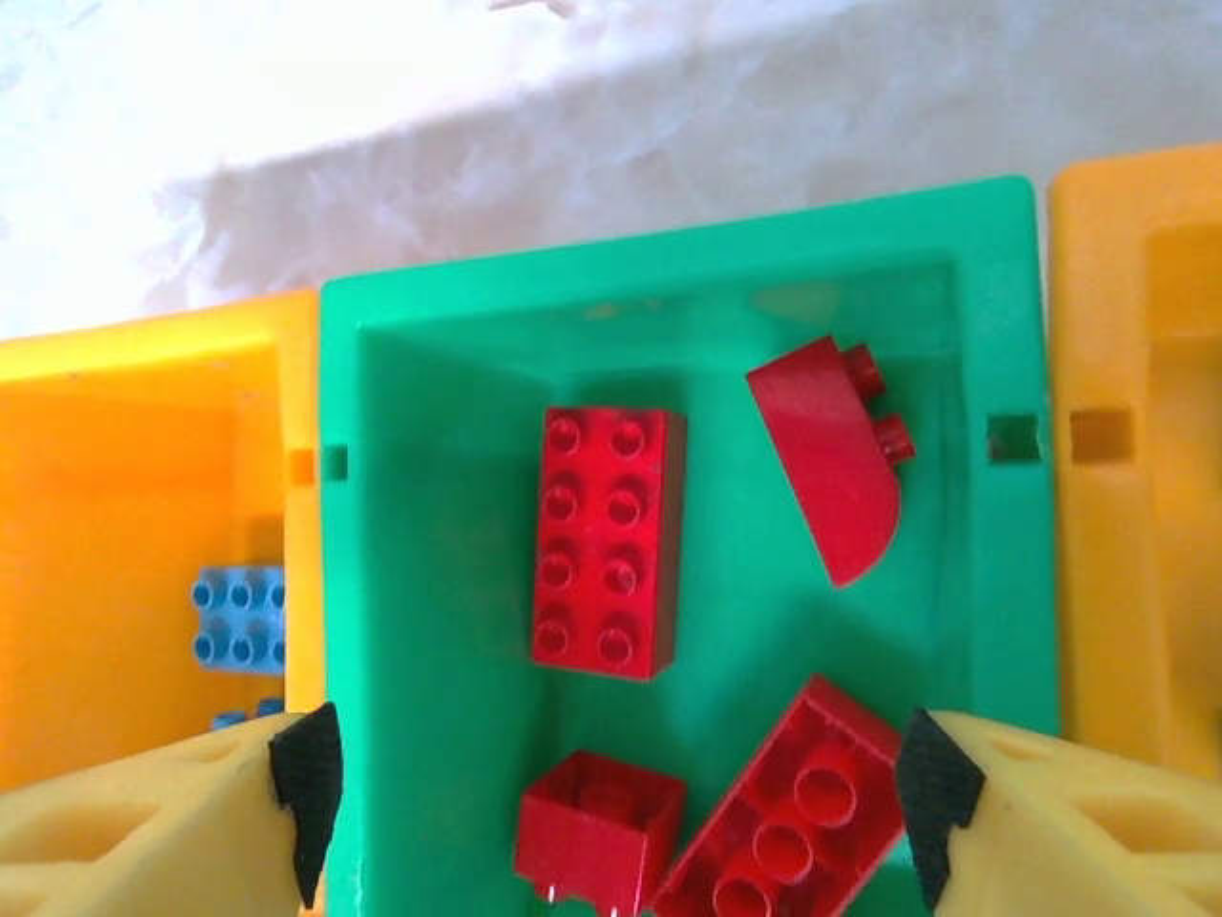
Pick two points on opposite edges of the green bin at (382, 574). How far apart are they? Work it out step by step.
Actual size ≈ 11.8 cm
Opposite edges: (325, 558), (1055, 545)
Apparent size = sqrt((1055 - 325)^2 + (558 - 545)^2) = 730 px
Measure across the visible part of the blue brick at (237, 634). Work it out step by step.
Actual size ≈ 3.1 cm
Opposite edges: (237, 568), (237, 671)
Apparent size = 671 - 568 = 103 px
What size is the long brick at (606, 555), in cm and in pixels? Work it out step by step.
Actual size ≈ 6.4 cm
Opposite edges: (600, 673), (614, 406)
Apparent size = sqrt((614 - 600)^2 + (673 - 406)^2) = 267 px
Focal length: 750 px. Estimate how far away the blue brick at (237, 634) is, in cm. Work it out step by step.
Distance = focal length * actual size / apparent size = 750 * 3.1 / 103 = 22.6 cm
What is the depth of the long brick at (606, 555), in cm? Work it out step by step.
Distance = focal length * actual size / apparent size = 750 * 6.4 / 267 = 18.0 cm
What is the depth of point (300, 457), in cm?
14.4
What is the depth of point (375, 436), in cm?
14.1
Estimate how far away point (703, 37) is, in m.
0.20
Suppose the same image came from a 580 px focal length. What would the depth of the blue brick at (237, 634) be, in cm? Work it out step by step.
Distance = focal length * actual size / apparent size = 580 * 3.1 / 103 = 17.5 cm
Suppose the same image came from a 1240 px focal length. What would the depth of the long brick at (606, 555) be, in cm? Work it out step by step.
Distance = focal length * actual size / apparent size = 1240 * 6.4 / 267 = 29.7 cm
